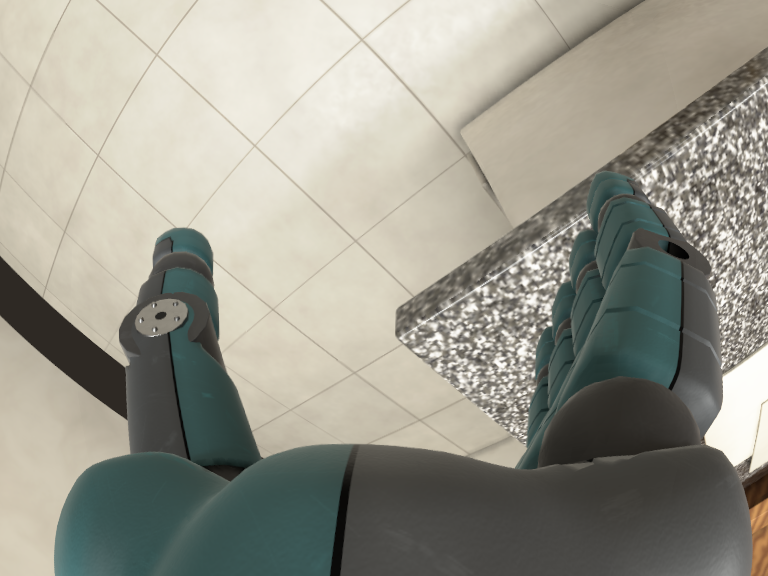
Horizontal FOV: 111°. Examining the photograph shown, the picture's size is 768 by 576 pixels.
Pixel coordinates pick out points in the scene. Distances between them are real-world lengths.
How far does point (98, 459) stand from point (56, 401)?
43.3 cm

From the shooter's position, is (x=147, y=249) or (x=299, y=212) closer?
(x=299, y=212)

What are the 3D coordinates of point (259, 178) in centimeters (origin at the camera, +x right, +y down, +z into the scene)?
(-39.2, -34.5, 118.1)

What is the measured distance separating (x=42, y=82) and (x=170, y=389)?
1.659 m

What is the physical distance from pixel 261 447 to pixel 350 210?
1.568 m

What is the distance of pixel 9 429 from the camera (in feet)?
4.631

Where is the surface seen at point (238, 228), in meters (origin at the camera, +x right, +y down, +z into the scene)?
(-0.497, -0.203, 1.287)

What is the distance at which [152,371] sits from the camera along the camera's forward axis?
0.093m

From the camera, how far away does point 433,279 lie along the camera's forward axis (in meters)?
1.377

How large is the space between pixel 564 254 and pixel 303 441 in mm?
1990

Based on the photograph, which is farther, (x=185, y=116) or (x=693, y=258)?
(x=185, y=116)

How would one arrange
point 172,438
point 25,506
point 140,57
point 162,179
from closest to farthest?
1. point 172,438
2. point 140,57
3. point 162,179
4. point 25,506

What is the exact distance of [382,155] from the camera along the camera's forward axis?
1.129 m

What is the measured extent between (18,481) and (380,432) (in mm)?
2066

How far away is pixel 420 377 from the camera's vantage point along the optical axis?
167.2 centimetres

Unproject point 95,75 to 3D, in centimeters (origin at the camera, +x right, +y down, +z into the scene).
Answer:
(-96.4, -71.0, 95.0)

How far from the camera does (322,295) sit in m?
1.437

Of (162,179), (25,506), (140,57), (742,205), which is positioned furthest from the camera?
(25,506)

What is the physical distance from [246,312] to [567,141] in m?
1.292

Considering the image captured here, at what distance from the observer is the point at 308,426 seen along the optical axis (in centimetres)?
193.2

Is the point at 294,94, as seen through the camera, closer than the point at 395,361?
Yes

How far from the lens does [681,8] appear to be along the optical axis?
0.585 metres

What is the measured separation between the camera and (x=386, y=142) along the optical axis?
43.50 inches
